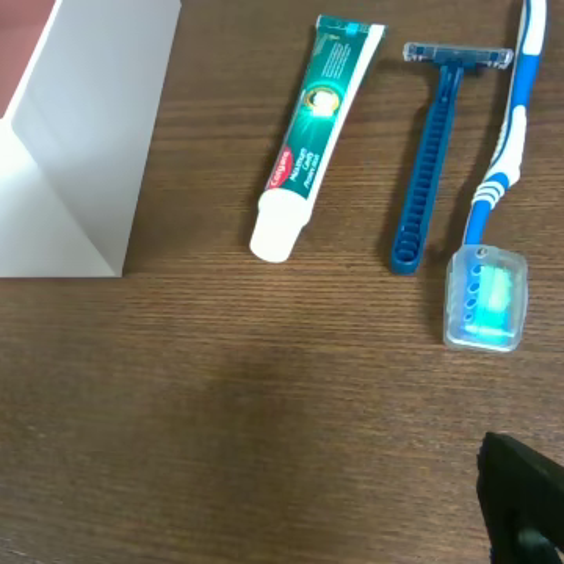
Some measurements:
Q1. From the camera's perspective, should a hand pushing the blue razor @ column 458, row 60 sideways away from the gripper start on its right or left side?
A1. Left.

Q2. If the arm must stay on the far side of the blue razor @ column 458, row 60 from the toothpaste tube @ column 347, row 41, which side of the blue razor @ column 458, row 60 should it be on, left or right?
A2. Right.

